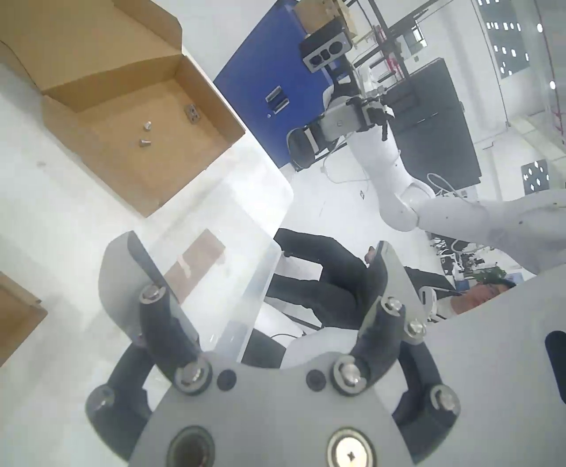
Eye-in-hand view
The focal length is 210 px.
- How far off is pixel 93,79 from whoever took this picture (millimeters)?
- 318 mm
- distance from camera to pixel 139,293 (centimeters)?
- 7.9 cm
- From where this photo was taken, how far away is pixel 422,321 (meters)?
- 0.081 m
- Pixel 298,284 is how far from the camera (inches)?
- 45.4 in
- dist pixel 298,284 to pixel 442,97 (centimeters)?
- 455.9 cm
